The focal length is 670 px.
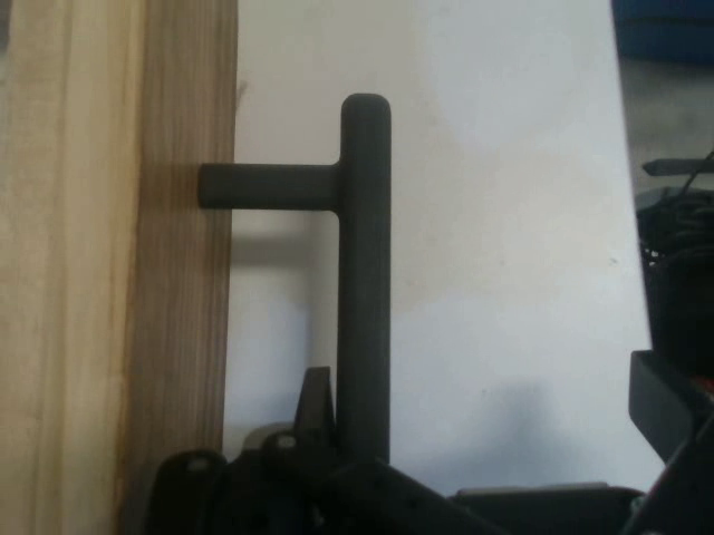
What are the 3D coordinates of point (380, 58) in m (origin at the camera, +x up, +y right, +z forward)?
(0.084, 0.009, 0.272)

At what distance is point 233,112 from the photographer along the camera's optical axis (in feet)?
0.857

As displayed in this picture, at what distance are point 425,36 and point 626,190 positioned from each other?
10.0 cm

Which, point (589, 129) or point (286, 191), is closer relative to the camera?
point (286, 191)

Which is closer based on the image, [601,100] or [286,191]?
[286,191]

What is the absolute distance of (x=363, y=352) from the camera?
0.155 meters

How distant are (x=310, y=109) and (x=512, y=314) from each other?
113 millimetres

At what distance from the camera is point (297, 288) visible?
0.259 meters

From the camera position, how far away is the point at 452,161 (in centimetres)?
26.6

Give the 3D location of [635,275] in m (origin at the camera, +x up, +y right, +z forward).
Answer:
(-0.003, 0.105, 0.258)

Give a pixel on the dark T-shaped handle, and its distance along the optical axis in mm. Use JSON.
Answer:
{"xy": [366, 269], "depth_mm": 159}

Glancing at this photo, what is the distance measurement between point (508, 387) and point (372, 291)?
11.6cm

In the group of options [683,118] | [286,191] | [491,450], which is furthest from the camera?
[683,118]

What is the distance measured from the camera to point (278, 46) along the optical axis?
10.74 inches

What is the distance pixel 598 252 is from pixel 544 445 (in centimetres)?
7.6

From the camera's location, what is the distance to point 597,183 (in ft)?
0.866

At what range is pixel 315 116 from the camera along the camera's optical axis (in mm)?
269

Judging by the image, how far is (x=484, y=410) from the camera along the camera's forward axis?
0.827ft
